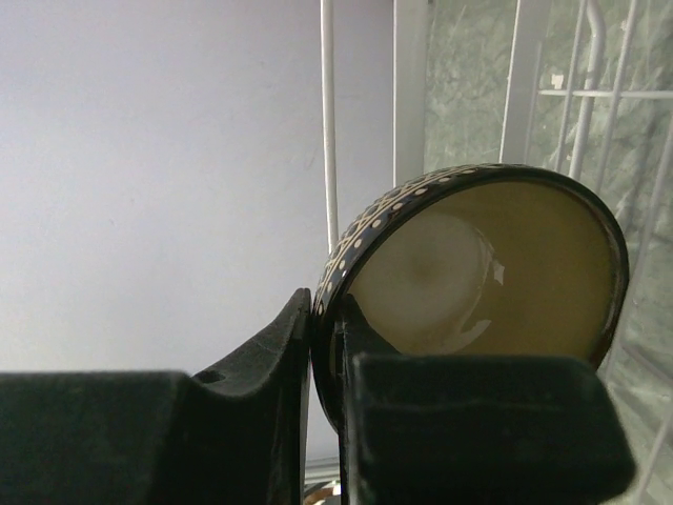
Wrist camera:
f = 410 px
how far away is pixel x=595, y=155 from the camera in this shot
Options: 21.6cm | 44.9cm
21.6cm
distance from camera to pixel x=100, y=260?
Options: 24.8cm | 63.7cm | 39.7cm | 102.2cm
63.7cm
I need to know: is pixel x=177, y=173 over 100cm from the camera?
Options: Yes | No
No
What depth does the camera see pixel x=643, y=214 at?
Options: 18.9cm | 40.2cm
18.9cm
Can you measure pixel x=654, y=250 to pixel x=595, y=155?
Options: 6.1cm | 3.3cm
6.1cm
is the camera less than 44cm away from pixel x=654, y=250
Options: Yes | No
Yes
